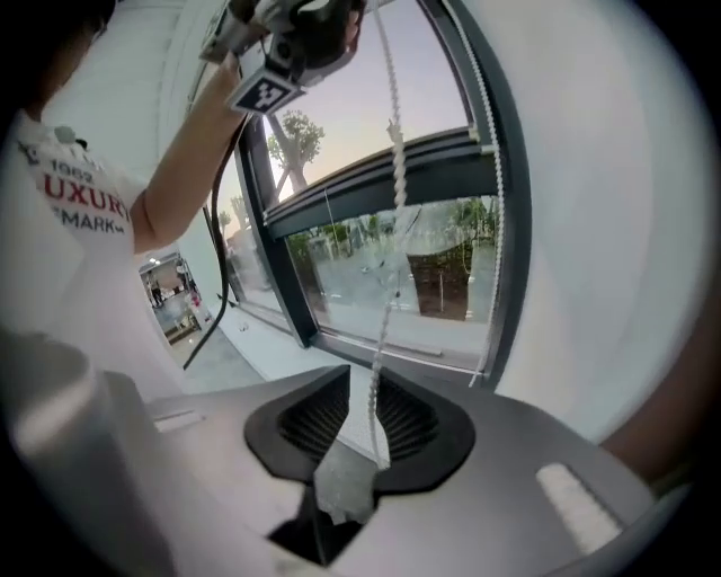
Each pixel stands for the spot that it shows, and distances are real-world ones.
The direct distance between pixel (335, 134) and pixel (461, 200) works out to 393 millimetres.
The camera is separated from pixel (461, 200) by 327 millimetres.
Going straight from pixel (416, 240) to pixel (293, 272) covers 604 millimetres.
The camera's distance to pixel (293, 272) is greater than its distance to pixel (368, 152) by 423 millimetres.
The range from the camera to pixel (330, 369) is 91 millimetres.
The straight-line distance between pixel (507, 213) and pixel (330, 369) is 386 millimetres.
